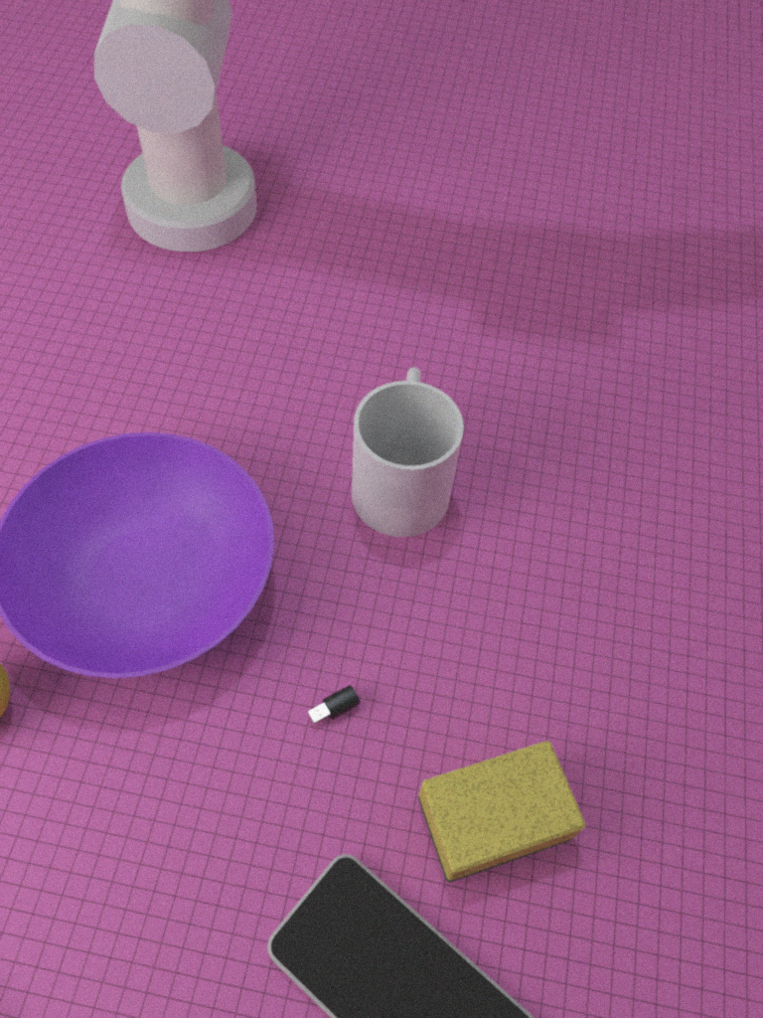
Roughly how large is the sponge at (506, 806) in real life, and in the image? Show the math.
Physical size ~ 8.9 cm
Edge pixels: (430, 833), (568, 785)
Apparent size = sqrt((568 - 430)**2 + (833 - 785)**2) = 146 px
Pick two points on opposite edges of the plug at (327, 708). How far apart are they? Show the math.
Physical size ~ 3.3 cm
Edge pixels: (311, 718), (355, 693)
Apparent size = sqrt((355 - 311)**2 + (718 - 693)**2) = 51 px
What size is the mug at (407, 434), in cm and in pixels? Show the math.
Physical size ~ 12.3 cm
Edge pixels: (404, 536), (410, 369)
Apparent size = sqrt((410 - 404)**2 + (536 - 369)**2) = 167 px
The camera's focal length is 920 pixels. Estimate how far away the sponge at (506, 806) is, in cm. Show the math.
Depth = focal length * physical size / apparent size = 920 * 8.9 / 146 = 56.1 cm
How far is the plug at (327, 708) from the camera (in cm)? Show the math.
Depth = focal length * physical size / apparent size = 920 * 3.3 / 51 = 59.5 cm
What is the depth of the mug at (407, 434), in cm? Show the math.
Depth = focal length * physical size / apparent size = 920 * 12.3 / 167 = 67.8 cm
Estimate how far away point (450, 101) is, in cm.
97.0
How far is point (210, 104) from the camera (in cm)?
71.7
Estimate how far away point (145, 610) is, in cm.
65.0
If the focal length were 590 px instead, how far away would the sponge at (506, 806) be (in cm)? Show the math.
Depth = focal length * physical size / apparent size = 590 * 8.9 / 146 = 36.0 cm
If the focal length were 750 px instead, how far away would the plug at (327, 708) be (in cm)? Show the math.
Depth = focal length * physical size / apparent size = 750 * 3.3 / 51 = 48.5 cm
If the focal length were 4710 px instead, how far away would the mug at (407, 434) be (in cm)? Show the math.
Depth = focal length * physical size / apparent size = 4710 * 12.3 / 167 = 346.9 cm
